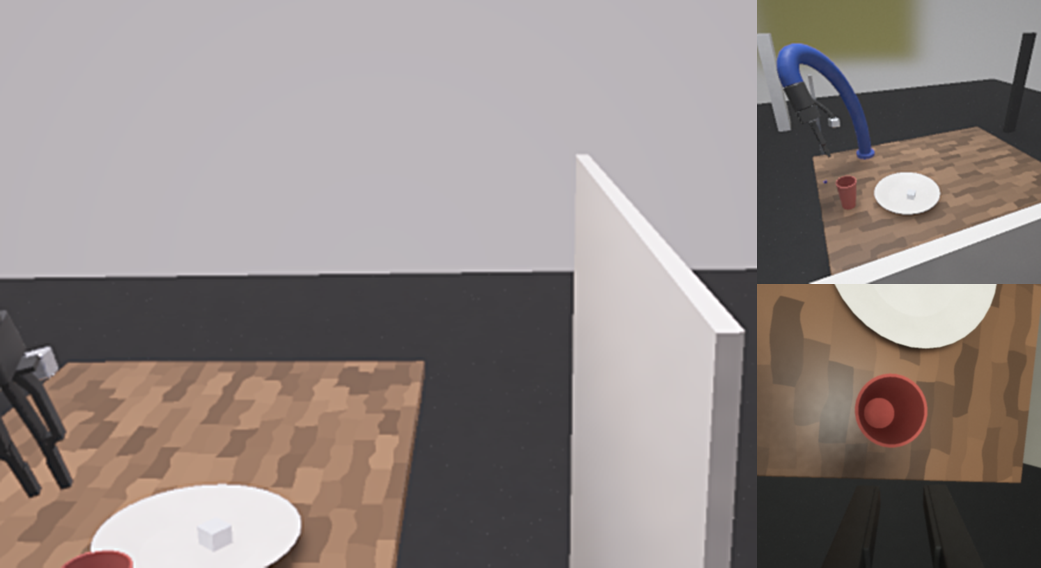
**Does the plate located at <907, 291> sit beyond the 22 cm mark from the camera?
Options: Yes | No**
Yes

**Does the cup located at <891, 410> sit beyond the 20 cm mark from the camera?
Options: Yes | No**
Yes

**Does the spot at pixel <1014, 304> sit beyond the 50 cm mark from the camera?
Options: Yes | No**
No

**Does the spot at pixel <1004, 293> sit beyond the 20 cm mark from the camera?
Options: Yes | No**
Yes

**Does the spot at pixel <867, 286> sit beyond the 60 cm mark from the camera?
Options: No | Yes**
No

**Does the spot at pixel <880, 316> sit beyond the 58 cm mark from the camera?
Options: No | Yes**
No

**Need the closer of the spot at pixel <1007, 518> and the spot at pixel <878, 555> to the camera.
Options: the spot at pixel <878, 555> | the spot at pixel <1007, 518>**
the spot at pixel <878, 555>

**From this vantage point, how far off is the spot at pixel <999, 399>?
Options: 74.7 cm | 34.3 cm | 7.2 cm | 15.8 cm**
34.3 cm

